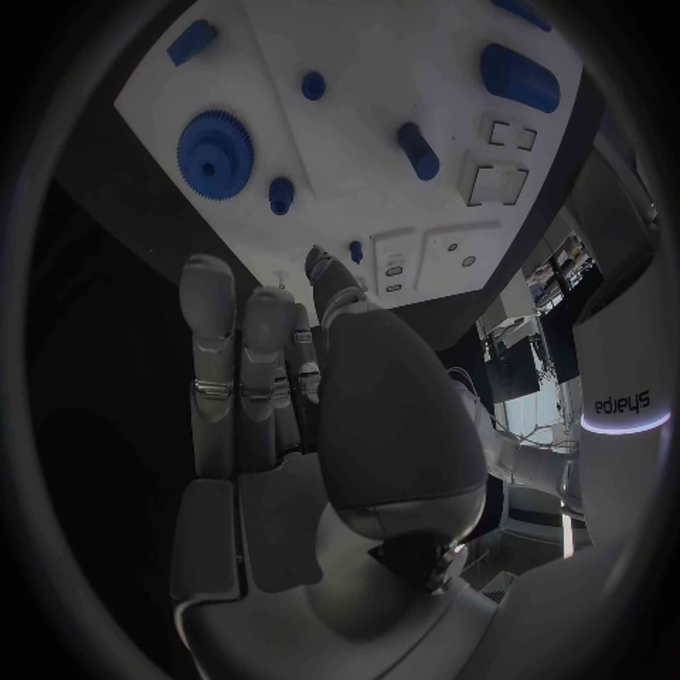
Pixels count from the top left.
Pick the nearer of point (272,199) and the blue toothed gear near (216,149).
Answer:
the blue toothed gear near (216,149)
Pick the nearer of point (445,233) and point (417,291).
Answer:
point (445,233)
Pick the nearer of point (206,169) and point (506,373).
Answer:
point (206,169)
Pick the nearer of point (199,182) and point (308,298).
Answer:
point (199,182)
What is the direct line distance between point (445,233) and point (206,169)? Say it as you would aloud.
Answer:
twenty-five centimetres
